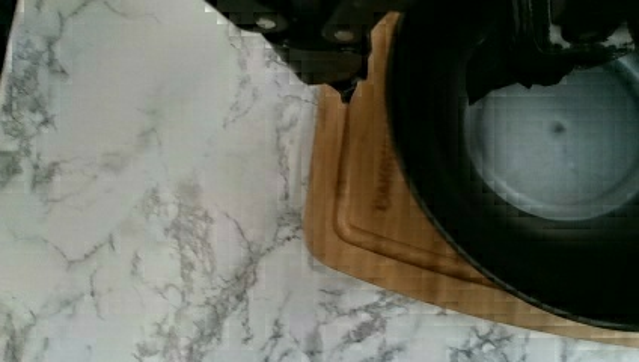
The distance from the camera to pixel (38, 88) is 30 centimeters.
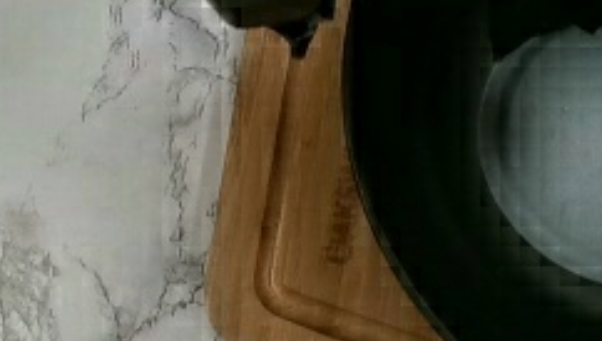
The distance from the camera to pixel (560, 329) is 22 centimeters.
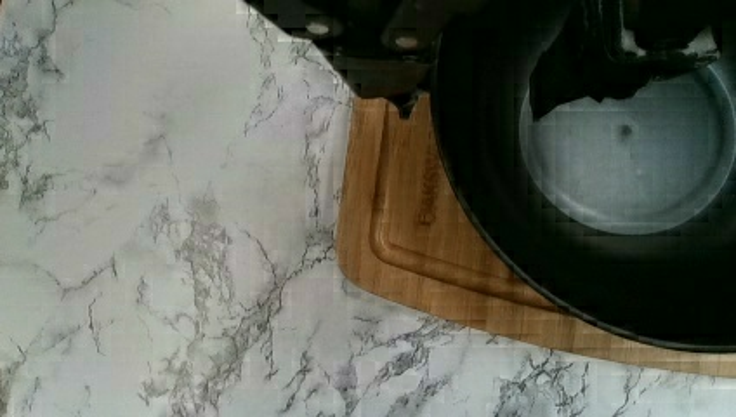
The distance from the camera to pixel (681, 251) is 22 centimeters.
